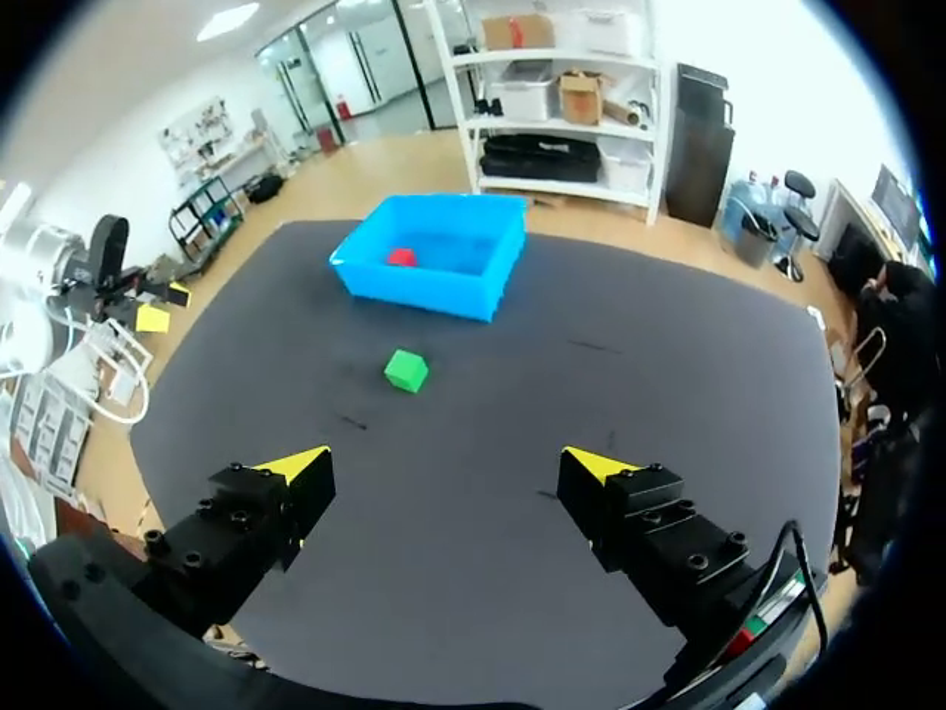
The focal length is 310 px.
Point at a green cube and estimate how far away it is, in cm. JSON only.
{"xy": [405, 370], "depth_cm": 31.5}
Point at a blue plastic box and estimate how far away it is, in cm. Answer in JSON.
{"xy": [464, 240], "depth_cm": 46.1}
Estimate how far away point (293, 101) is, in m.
2.915
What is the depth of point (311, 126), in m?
3.302
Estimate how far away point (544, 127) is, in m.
1.286
